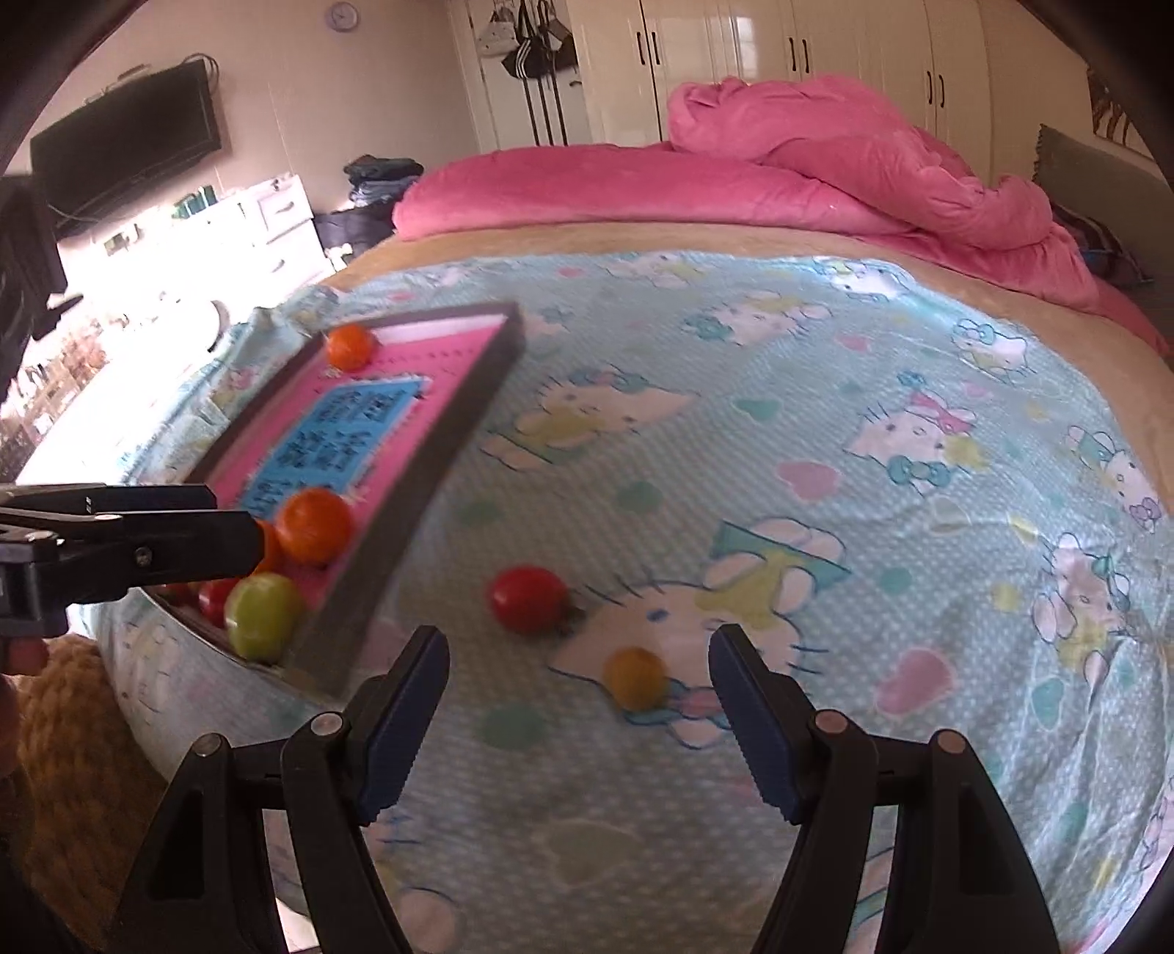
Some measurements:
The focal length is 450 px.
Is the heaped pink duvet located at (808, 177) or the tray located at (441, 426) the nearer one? The tray
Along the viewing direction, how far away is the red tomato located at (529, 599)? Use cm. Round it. 17 cm
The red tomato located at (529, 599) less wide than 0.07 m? Yes
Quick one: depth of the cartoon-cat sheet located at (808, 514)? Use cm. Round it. 20 cm
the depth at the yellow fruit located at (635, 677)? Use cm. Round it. 16 cm
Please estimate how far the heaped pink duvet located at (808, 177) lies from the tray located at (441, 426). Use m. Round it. 0.72 m
